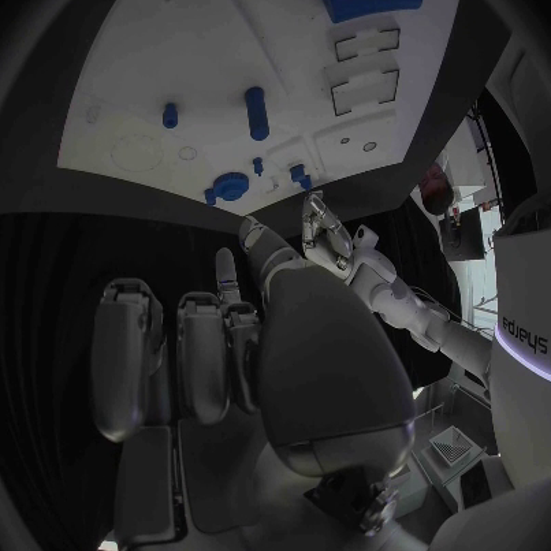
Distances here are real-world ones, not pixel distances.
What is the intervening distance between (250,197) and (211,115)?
0.781 ft

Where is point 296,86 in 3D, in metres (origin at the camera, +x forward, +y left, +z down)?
(0.143, -0.020, -0.146)

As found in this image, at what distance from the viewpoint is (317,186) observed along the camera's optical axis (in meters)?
0.39

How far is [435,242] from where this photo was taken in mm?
1084

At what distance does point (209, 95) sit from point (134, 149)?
0.348 feet

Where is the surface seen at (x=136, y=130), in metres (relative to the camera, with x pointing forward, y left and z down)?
(0.129, 0.136, -0.117)

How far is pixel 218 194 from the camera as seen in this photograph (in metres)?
0.29

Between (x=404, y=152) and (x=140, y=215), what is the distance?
0.51 metres

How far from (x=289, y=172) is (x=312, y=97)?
0.483ft

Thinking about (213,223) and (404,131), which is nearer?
(404,131)

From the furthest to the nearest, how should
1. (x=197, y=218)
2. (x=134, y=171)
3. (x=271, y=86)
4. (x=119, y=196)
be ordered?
(x=197, y=218), (x=119, y=196), (x=134, y=171), (x=271, y=86)

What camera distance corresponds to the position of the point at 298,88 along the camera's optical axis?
145mm

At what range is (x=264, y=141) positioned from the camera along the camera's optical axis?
216 mm

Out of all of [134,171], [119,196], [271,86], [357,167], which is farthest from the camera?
[357,167]

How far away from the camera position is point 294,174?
281 mm

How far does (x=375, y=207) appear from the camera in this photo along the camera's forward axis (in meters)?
0.62

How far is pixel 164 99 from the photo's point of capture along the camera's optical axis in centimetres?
10.5

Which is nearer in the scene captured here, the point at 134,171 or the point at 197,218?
the point at 134,171

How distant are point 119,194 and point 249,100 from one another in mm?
231

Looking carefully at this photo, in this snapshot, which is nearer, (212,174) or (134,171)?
(134,171)

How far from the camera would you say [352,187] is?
43.0 centimetres

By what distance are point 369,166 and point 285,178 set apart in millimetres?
172

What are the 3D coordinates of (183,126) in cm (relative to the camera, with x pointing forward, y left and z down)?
(14.2, 8.6, -11.6)
